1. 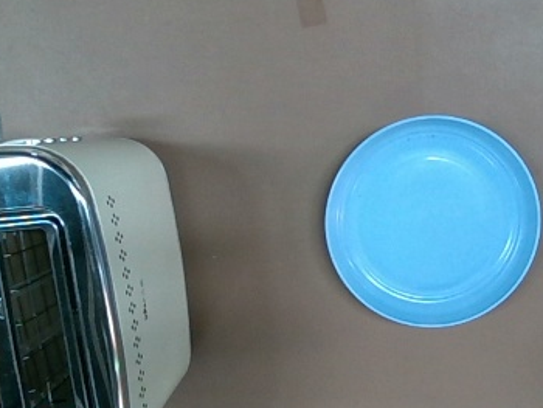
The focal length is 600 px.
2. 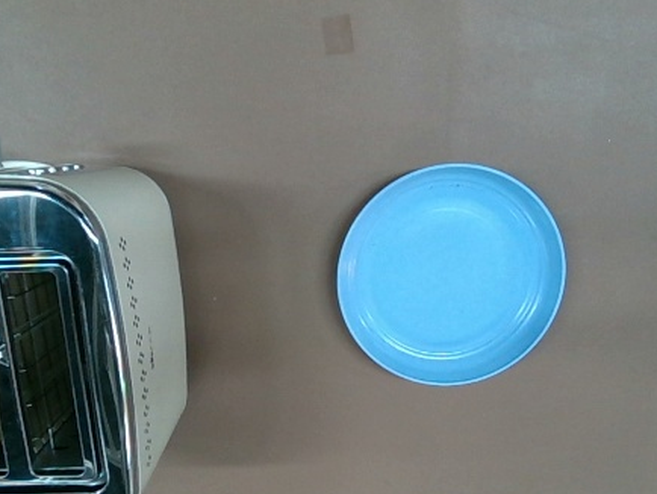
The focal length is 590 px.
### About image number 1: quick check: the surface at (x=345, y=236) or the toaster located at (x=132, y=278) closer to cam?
The toaster located at (x=132, y=278)

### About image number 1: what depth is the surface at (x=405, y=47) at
21.5in

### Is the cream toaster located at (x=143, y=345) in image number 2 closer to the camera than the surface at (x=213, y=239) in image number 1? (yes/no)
Yes

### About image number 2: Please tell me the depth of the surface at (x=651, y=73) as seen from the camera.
20.2in

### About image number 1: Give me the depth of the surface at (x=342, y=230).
22.1in

